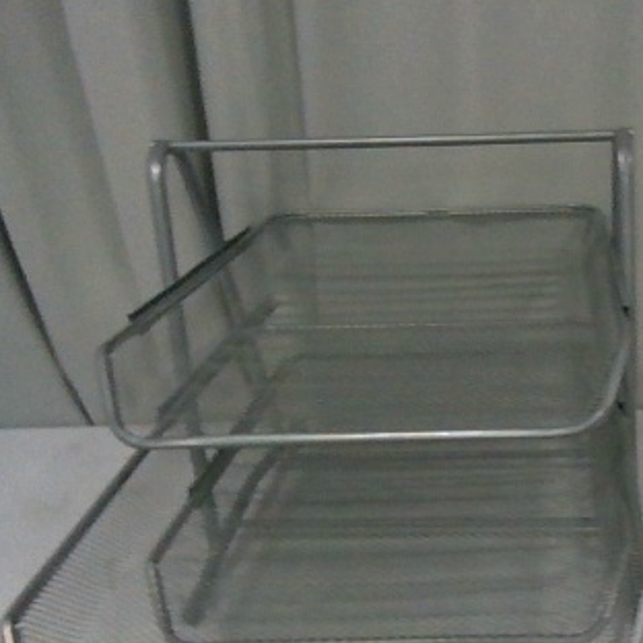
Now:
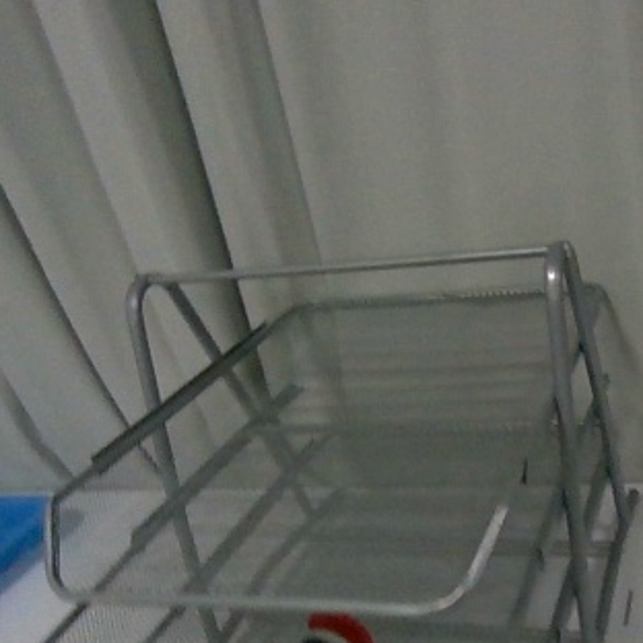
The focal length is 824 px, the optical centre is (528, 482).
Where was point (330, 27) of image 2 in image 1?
out of view
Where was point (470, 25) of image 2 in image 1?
out of view
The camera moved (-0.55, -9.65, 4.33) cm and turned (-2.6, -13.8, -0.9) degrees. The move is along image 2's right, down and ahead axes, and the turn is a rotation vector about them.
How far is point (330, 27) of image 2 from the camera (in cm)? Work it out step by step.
Same point in image 1: out of view, so can't triangulate
Estimated depth ≈ 51.3 cm
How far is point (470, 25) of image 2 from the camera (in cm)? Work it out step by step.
Same point in image 1: out of view, so can't triangulate
Estimated depth ≈ 49.8 cm
